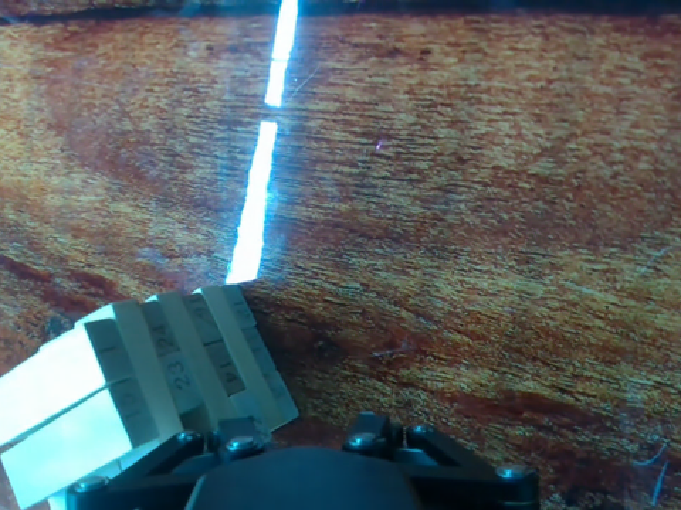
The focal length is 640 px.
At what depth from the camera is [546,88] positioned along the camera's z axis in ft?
0.84

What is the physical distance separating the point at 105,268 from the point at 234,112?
0.13 m

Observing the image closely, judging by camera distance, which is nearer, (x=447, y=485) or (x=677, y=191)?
(x=447, y=485)

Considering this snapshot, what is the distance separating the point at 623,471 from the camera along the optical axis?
25.2 centimetres

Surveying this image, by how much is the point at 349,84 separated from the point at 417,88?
3.4 cm

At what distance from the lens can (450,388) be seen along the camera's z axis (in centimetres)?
28.2

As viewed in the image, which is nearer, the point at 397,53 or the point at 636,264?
the point at 636,264

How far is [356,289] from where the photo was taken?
30.1 centimetres

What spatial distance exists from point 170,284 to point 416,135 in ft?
0.54

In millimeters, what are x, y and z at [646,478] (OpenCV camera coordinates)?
(115, 84, 248)

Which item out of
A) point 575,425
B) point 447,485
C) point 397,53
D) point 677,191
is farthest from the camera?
point 397,53

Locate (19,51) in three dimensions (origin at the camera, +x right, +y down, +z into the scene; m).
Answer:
(-0.206, -0.131, 0.405)

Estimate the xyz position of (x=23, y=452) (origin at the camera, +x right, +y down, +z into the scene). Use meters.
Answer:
(-0.131, 0.082, 0.262)

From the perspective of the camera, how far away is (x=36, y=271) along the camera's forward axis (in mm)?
409

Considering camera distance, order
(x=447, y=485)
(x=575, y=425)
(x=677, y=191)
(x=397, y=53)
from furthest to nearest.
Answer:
(x=397, y=53) → (x=575, y=425) → (x=677, y=191) → (x=447, y=485)

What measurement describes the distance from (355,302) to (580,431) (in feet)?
0.36

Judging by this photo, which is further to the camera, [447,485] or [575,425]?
[575,425]

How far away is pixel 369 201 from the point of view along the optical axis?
0.968ft

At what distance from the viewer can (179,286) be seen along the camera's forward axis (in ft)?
1.16

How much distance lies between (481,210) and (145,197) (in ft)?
0.63

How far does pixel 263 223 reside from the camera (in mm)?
324

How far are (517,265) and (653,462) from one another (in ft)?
0.29

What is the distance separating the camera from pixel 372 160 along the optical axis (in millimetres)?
293
